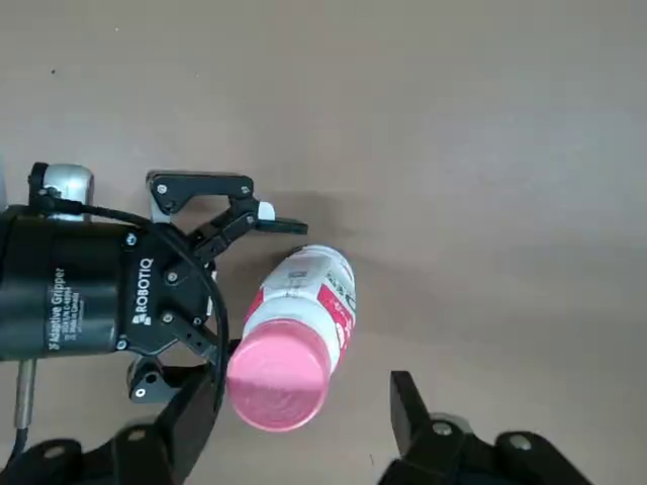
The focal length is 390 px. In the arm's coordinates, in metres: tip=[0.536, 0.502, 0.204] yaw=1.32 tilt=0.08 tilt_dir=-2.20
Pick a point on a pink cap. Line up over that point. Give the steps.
Pink cap: at (277, 379)
Spot straight below the gripper: (303, 381)
Gap right in the picture ≈ -0.009 m
Gap up in the picture ≈ 0.005 m
Picture right, in the arm's axes = (cos(yaw), sin(yaw)) = (cos(1.32), sin(1.32)) = (0.248, 0.969)
Picture up, in the arm's axes = (-sin(yaw), cos(yaw)) = (-0.969, 0.248)
Move = gap right × picture right + gap up × picture up = -0.009 × (0.248, 0.969) + 0.005 × (-0.969, 0.248) = (-0.007, -0.007) m
Goal = tip + move = (0.536, 0.502) + (-0.007, -0.007) = (0.529, 0.495) m
Distance to move = √((-0.007)² + (-0.007)²) = 0.010 m
Lined up before the move (within 0.02 m)? 0.010 < 0.02, so yes
